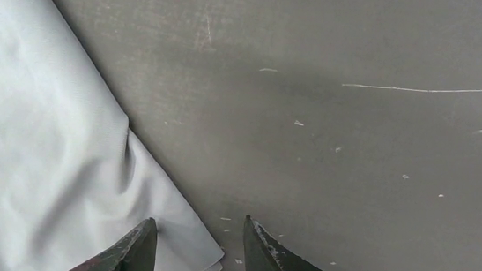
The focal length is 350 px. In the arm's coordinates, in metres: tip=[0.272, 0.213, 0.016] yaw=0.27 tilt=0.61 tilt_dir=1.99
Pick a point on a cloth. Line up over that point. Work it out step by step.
Cloth: pixel (40, 176)
Spot straight below the gripper: (200, 223)
Gap right in the picture ≈ -0.074 m
Gap up in the picture ≈ 0.018 m
Picture right, in the arm's axes = (cos(yaw), sin(yaw)) = (cos(0.27), sin(0.27)) = (0.964, 0.267)
Picture up, in the arm's axes = (-sin(yaw), cos(yaw)) = (-0.267, 0.964)
Move = gap right * picture right + gap up * picture up = -0.074 * (0.964, 0.267) + 0.018 * (-0.267, 0.964) = (-0.076, -0.002) m
New position = tip + move = (0.272, 0.213) + (-0.076, -0.002) = (0.196, 0.211) m
Length of the move = sqrt((-0.076)^2 + (-0.002)^2) = 0.076 m
Lined up to begin with (within 0.02 m)? 0.076 >= 0.02, so no
